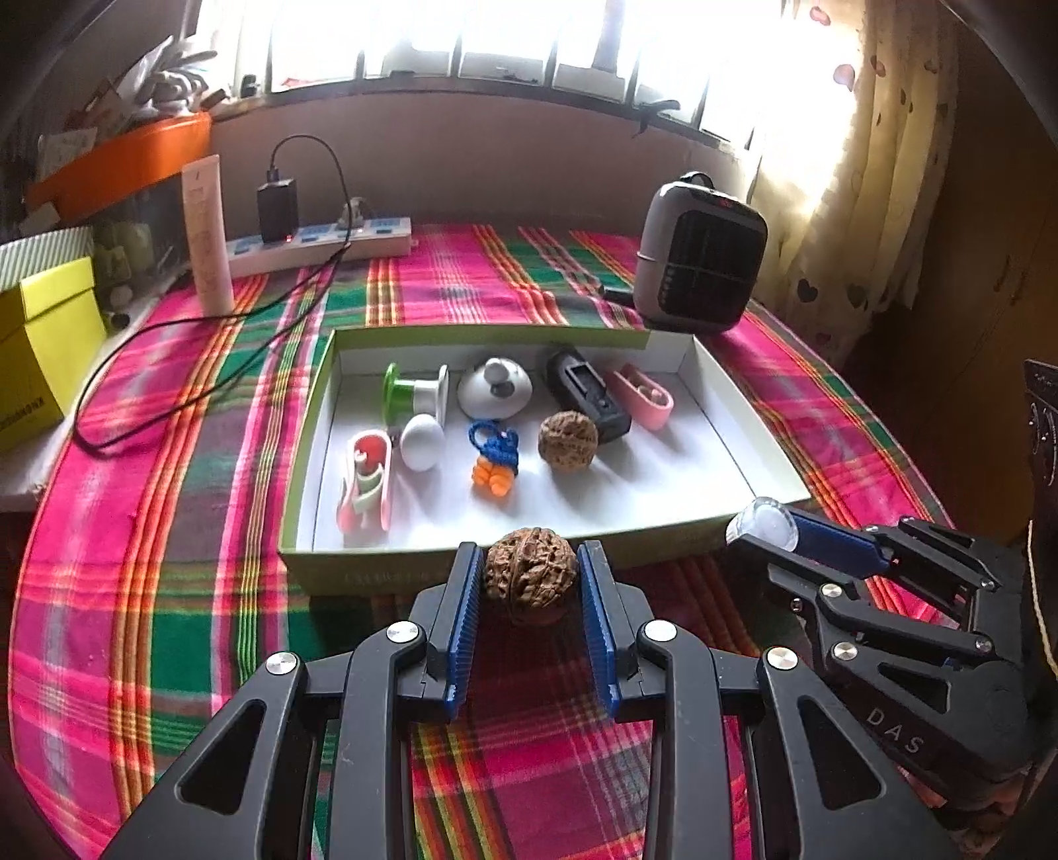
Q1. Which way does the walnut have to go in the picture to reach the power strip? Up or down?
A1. Up.

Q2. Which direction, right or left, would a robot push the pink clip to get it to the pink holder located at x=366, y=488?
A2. Left.

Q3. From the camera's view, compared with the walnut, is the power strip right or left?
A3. Left.

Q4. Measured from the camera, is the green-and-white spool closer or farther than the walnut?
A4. Farther.

